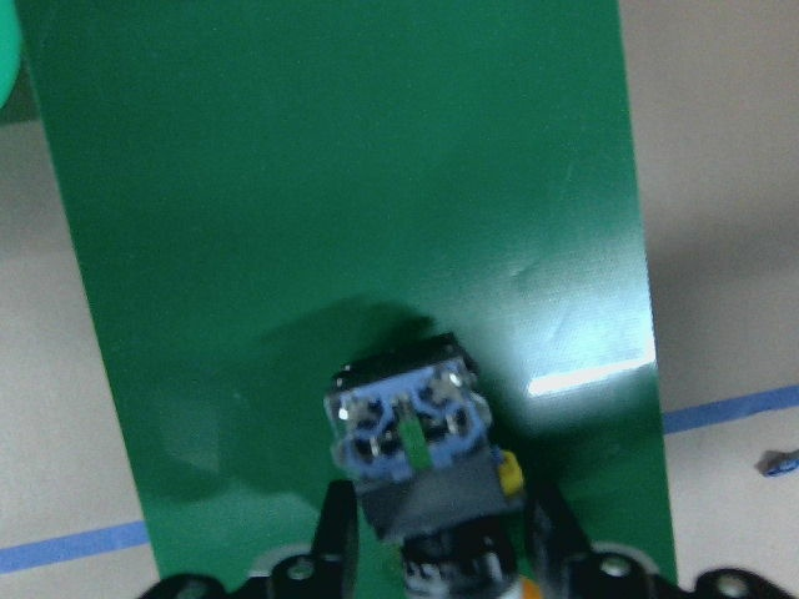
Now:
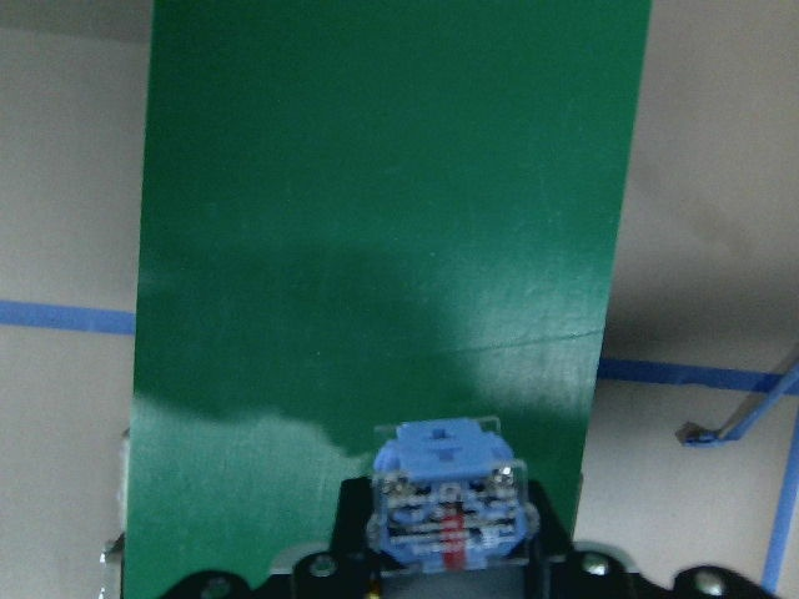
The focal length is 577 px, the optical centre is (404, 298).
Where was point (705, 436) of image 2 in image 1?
[789, 463]
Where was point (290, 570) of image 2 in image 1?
on the gripper
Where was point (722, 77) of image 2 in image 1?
[706, 87]
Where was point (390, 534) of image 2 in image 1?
moved
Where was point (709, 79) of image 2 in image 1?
[693, 92]
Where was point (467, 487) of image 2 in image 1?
moved
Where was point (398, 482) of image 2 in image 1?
moved
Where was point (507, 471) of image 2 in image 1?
moved
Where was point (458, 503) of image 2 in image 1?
moved
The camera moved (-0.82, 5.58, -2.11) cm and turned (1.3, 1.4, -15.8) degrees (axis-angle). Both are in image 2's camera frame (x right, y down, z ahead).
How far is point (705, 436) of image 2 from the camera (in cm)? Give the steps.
In image 1: (789, 463)
Lens distortion: small
Without the rotation = (789, 463) rotated by (-1.3, -1.4, 15.8) degrees = (712, 571)
Disparity in y = 571 − 436 = 135 px
Pixels from centre = 571 − 298 = 273 px
Depth = (focal length × move down − pixels from centre × move ahead) ÷ disparity = (577 × 5.58 − 273 × (-2.11)) ÷ 135 = (3219.66 − (-576.03)) ÷ 135 = 3795.69 ÷ 135 = 28.1 cm
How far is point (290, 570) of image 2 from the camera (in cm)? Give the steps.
In image 1: it moves with the camera, so can't triangulate
Depth by eye ≈ 11.2 cm
